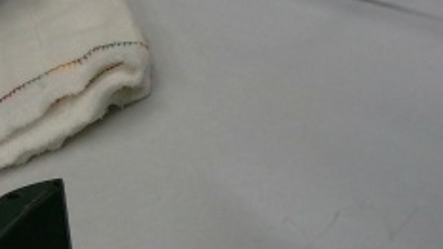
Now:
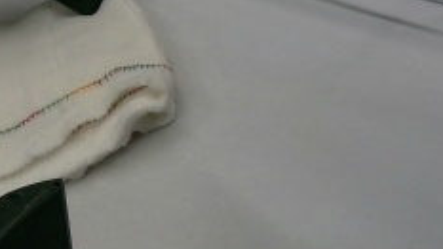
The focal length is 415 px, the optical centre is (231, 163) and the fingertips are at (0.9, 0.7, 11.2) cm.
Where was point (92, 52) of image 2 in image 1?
[72, 31]
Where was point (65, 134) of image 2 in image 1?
[44, 107]
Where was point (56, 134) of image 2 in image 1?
[36, 107]
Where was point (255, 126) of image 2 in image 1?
[226, 98]
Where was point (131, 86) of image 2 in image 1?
[108, 63]
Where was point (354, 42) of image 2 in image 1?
[321, 20]
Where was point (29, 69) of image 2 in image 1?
[12, 49]
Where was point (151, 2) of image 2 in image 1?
out of view
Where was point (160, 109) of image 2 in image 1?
[136, 84]
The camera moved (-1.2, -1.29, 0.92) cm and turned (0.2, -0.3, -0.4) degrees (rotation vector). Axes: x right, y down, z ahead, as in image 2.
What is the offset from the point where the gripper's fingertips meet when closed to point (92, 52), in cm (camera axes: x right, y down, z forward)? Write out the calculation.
Match in image 1: (72, 31)
Lens distortion: small
Without the rotation = (72, 31) rotated by (-0.2, 0.3, 0.4) degrees = (76, 32)
Shift in y = 32 - 52 = -20 px
Pixels from centre = 32 - 163 = -131 px
Depth = (focal length * move down - pixels from centre * move ahead) / shift = (415 * (-1.29) - (-131) * 0.92) / (-20) = (-535.35 - (-120.52)) / (-20) = -414.83 / (-20) = 20.7 cm
Right of the camera = (x - centre x) * depth / focal length = (92 - 231) * 20.7 / 415 = -6.9 cm
Down from the camera = (y - centre y) * depth / focal length = (52 - 163) * 20.7 / 415 = -5.5 cm
From the fingertips = (right, down, depth) - fingertips = (-6.9, -5.5, 20.7) - (0.9, 0.7, 11.2) = (-7.8, -6.2, 9.5) cm
Between the fingers? no
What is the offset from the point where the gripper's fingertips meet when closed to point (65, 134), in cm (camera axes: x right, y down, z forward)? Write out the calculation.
Match in image 1: (44, 107)
Lens distortion: small
Without the rotation = (44, 107) rotated by (-0.2, 0.3, 0.4) degrees = (47, 107)
Shift in y = 107 - 134 = -27 px
Pixels from centre = 107 - 163 = -56 px
Depth = (focal length * move down - pixels from centre * move ahead) / shift = (415 * (-1.29) - (-56) * 0.92) / (-27) = (-535.35 - (-51.52)) / (-27) = -483.83 / (-27) = 17.9 cm
Right of the camera = (x - centre x) * depth / focal length = (65 - 231) * 17.9 / 415 = -7.2 cm
Down from the camera = (y - centre y) * depth / focal length = (134 - 163) * 17.9 / 415 = -1.3 cm
From the fingertips = (right, down, depth) - fingertips = (-7.2, -1.3, 17.9) - (0.9, 0.7, 11.2) = (-8.1, -2.0, 6.7) cm
Between the fingers? no
